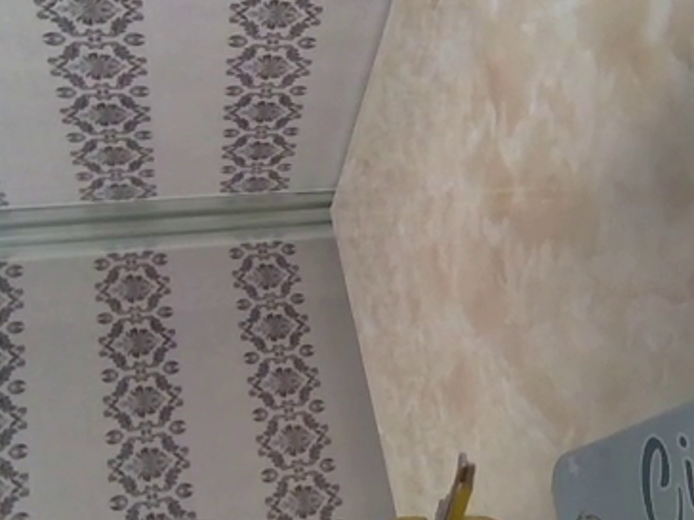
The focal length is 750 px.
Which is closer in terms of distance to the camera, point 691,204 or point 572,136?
point 691,204

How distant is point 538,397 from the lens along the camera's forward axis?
374mm

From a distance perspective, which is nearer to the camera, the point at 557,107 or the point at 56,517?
the point at 557,107

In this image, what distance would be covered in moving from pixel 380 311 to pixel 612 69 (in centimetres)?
38.6

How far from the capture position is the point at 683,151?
0.25 m

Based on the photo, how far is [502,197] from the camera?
1.299 feet

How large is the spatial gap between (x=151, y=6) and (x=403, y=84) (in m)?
0.20

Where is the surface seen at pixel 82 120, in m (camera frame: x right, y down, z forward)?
(-0.223, -0.119, 0.674)

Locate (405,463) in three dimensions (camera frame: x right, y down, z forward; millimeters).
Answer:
(49, 169, 618)

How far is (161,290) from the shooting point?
78.9 centimetres

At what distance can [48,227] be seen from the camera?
77.8 centimetres

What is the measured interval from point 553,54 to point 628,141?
2.69 inches

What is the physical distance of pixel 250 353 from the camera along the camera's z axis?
77.4 cm

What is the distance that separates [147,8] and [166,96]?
99mm

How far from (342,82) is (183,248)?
25.9 centimetres

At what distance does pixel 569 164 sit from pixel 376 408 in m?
0.41

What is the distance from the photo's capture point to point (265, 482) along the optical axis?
28.20 inches

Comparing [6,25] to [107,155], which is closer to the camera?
[6,25]

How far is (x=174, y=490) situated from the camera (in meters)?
0.70

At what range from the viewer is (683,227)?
25.4 centimetres

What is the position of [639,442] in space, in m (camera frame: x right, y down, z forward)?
(0.068, 0.043, 0.166)

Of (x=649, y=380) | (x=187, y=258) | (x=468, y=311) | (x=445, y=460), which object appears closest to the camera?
(x=649, y=380)

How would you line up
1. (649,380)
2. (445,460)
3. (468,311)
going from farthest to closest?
(445,460) > (468,311) > (649,380)
